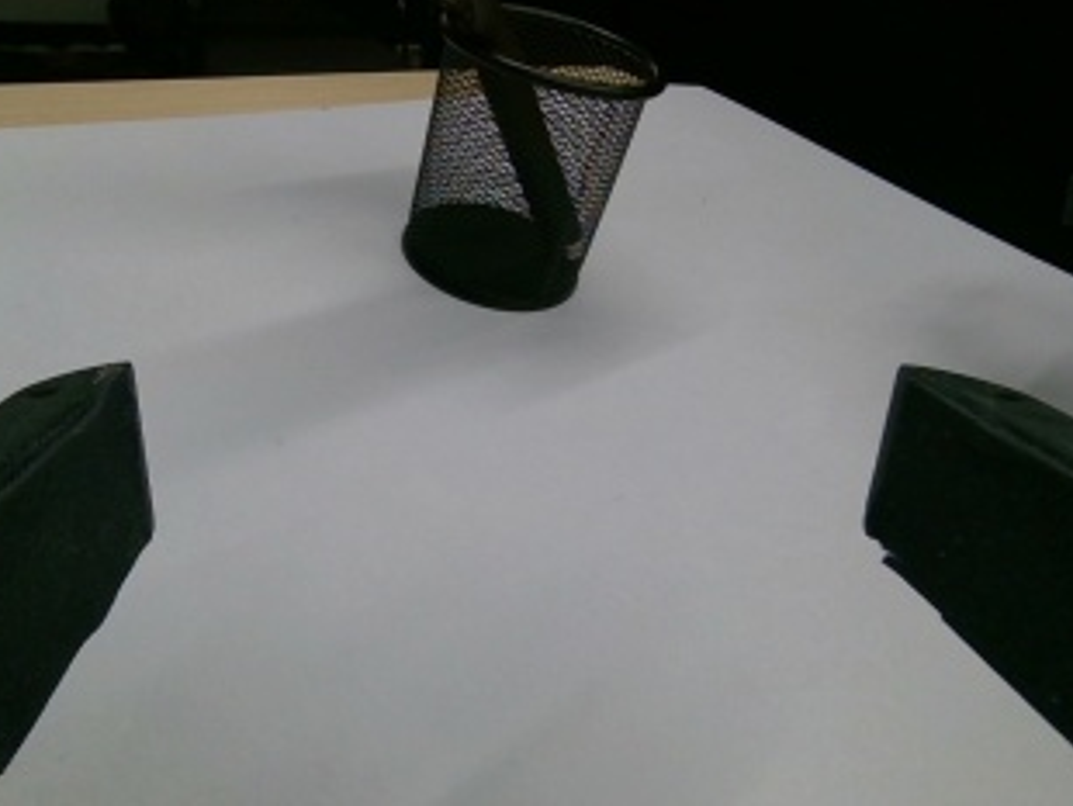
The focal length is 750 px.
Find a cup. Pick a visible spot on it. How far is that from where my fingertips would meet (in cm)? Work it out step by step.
Where the fingertips would meet: pixel (524, 440), depth ≈ 11.4 cm
Cup: pixel (524, 153), depth ≈ 27.6 cm
Forward = object depth − fingertip depth = 27.6 − 11.4 = 16.2 cm
Right of the fingertips ≈ 1.4 cm
Down from the fingertips ≈ -9.5 cm
Total distance = √(forward² + right² + down²) = √(16.2² + 1.4² + (-9.5)²) = 18.8 cm
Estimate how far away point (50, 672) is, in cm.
7.3
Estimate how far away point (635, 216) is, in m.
0.424
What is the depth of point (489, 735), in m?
0.179
